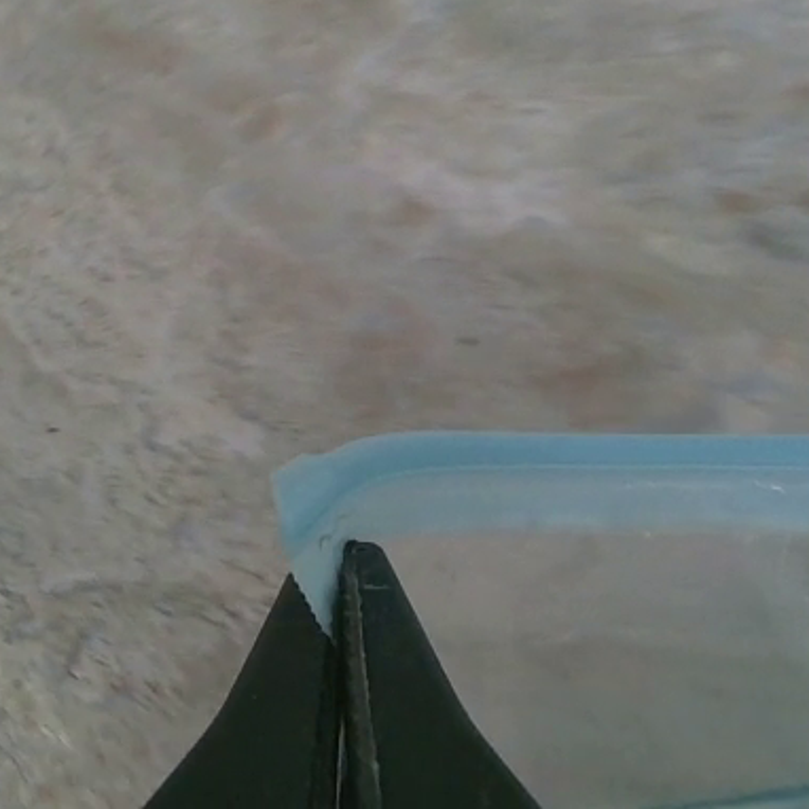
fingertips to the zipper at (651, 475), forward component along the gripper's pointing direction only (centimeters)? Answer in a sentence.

Looking down the gripper's axis, the fingertips are behind the zipper at (651, 475) by 5cm.

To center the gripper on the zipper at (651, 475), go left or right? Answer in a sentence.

Horizontally, the zipper at (651, 475) is offset from the gripper to the right.

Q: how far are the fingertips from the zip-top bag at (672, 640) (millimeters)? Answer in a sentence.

The gap from the gripper tips to the zip-top bag at (672, 640) is around 81mm.

